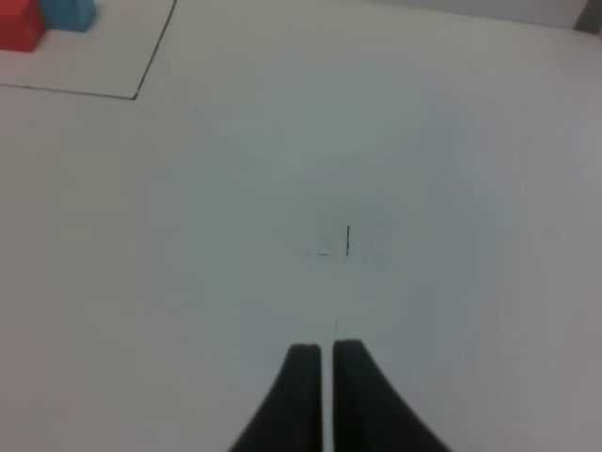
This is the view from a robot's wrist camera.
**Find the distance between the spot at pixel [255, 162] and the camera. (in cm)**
I'd say 48.1 cm.

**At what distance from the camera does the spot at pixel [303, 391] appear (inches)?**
Roughly 3.7 in.

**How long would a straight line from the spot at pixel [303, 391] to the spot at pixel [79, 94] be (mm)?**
I get 495 mm.

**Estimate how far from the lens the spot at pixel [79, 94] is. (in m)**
Somewhere near 0.522 m.

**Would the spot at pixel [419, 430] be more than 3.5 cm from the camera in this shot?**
yep

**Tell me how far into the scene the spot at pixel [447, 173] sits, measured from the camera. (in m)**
About 0.486 m from the camera.

